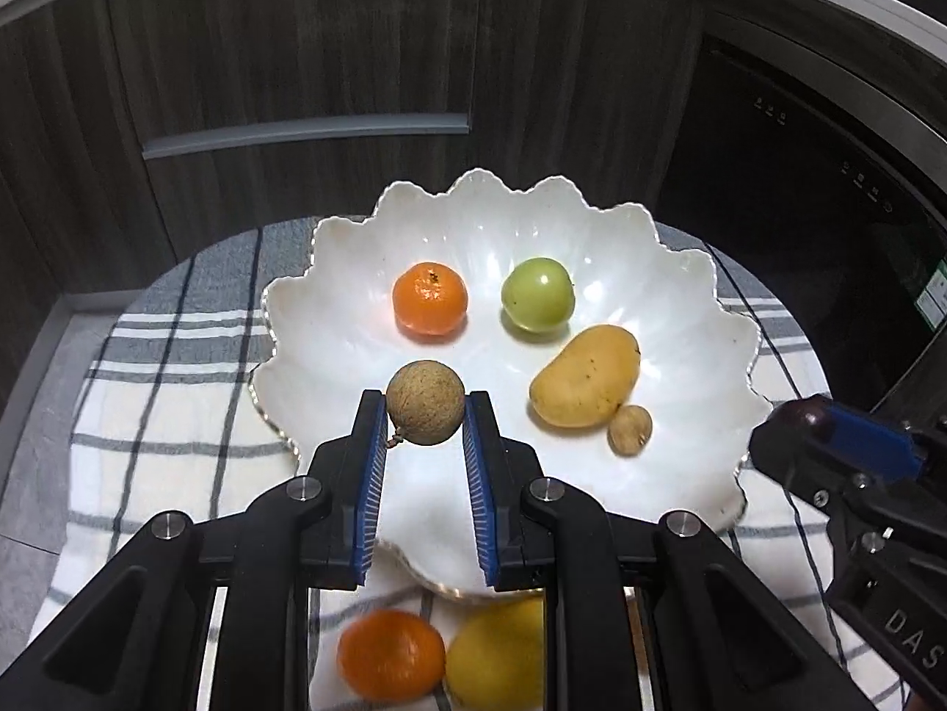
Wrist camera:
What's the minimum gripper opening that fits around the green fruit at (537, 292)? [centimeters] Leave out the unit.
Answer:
4.6
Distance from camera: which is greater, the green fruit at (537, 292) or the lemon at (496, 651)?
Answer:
green fruit
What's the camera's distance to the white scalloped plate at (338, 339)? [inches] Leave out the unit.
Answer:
10.5
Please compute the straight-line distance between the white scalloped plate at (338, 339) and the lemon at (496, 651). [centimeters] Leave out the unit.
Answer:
19.2
